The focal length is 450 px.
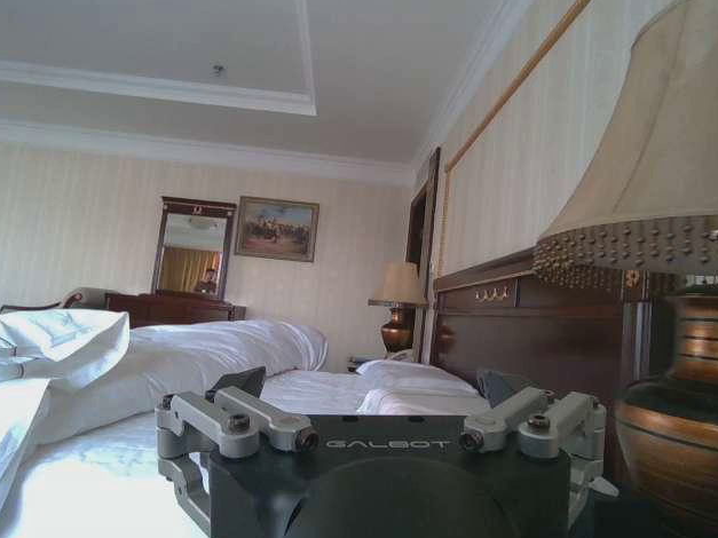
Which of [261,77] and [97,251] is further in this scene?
[97,251]

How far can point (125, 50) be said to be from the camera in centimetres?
306.5

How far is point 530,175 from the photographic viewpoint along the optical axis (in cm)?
161.8

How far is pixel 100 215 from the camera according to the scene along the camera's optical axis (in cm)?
430.1

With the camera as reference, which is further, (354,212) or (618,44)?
(354,212)

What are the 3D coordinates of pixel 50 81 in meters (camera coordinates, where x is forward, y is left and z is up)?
(3.429, 2.397, 1.458)

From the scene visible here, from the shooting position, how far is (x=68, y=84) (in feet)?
11.283

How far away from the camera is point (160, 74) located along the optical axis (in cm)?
336.0

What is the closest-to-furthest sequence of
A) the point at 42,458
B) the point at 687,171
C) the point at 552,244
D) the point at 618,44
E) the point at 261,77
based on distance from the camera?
1. the point at 687,171
2. the point at 552,244
3. the point at 42,458
4. the point at 618,44
5. the point at 261,77

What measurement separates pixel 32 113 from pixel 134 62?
5.270 ft

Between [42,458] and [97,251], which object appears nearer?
[42,458]

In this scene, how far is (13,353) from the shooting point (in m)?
0.890

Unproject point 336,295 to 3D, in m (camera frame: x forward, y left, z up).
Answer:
(4.345, 0.224, -0.260)

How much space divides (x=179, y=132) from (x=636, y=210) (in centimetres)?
438.3

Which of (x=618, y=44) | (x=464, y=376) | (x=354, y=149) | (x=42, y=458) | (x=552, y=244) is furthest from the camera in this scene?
(x=354, y=149)

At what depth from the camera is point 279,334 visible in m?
2.205

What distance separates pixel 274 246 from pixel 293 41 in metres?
2.009

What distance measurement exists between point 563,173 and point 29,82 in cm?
397.9

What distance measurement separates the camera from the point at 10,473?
76.6 cm

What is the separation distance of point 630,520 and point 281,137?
12.916 ft

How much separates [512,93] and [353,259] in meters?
2.664

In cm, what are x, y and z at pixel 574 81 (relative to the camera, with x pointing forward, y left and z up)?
(137.0, -65.3, 56.9)

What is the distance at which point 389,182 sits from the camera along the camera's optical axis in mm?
4480
